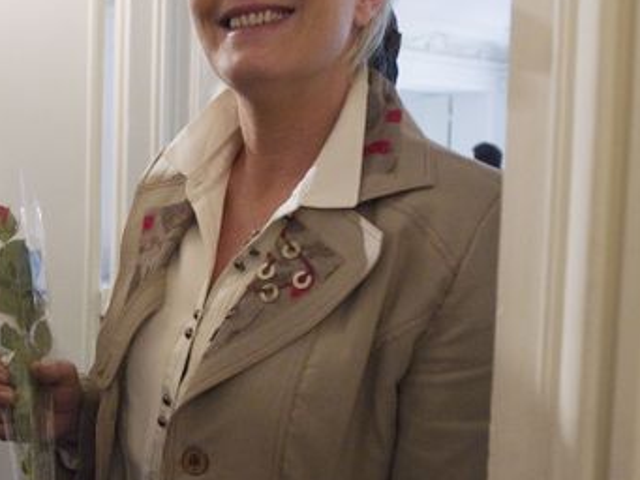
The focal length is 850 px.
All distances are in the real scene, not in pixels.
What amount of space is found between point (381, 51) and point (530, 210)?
0.56 metres

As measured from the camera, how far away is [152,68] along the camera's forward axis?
1.82 m

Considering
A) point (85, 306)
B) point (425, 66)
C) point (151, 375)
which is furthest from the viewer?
point (425, 66)

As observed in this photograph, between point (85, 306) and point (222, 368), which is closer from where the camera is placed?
point (222, 368)

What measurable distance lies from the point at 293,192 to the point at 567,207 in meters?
0.42

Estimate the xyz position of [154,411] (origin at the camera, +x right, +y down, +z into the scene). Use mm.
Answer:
(-192, 199, 966)

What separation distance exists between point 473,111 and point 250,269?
10.1 metres

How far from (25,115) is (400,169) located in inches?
50.3

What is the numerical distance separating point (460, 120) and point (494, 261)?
10.2 meters

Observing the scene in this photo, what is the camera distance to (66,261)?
190 centimetres

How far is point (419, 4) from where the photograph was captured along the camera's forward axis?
8.48 meters

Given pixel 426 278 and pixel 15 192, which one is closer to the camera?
pixel 426 278

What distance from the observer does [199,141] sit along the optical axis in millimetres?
1112

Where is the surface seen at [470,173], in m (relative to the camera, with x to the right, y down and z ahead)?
(0.15, -0.07, 0.88)

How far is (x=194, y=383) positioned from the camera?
849mm

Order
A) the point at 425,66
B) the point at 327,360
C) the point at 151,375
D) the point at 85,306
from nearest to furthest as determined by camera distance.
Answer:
the point at 327,360
the point at 151,375
the point at 85,306
the point at 425,66

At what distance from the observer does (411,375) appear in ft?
2.67

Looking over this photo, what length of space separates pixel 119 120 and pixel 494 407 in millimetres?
1362

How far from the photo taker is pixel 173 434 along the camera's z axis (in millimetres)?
859

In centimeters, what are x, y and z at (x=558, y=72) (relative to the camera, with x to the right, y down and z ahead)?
(16, -11, 60)

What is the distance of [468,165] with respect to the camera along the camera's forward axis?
886mm

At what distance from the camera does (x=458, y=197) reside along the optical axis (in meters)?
0.85

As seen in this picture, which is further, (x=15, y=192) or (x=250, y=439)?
(x=15, y=192)
